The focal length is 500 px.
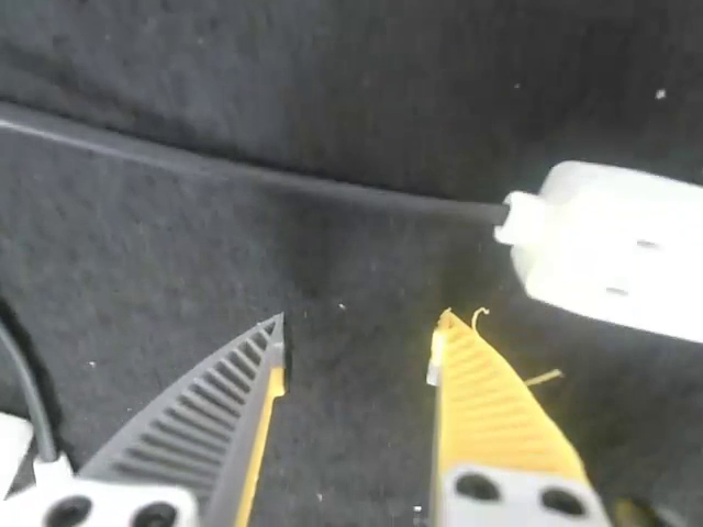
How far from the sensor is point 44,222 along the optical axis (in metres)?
0.11

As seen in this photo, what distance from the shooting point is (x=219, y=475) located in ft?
0.26

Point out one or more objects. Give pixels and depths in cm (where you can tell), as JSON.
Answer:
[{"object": "white outlet socket", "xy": [615, 254], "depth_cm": 10.0}, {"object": "black cable", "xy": [219, 169]}]

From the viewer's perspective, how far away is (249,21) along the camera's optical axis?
0.09 metres

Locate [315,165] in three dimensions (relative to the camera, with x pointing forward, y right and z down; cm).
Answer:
(10.8, -0.5, -2.0)

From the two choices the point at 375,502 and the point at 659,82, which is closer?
the point at 659,82

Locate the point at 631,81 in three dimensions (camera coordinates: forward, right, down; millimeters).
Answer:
(100, 58, -35)

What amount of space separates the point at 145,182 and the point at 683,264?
0.363ft

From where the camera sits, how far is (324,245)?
0.392 feet

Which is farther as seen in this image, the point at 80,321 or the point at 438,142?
the point at 80,321

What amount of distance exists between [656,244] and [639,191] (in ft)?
0.04

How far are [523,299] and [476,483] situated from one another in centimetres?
6.9

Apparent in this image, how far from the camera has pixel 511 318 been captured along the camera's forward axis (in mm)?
136

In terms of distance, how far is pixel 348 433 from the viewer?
161mm

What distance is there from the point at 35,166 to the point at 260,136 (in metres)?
0.05

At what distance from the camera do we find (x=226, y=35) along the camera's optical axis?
9.2 centimetres

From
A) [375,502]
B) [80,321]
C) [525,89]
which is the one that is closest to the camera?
[525,89]

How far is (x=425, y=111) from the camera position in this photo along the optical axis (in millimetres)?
102
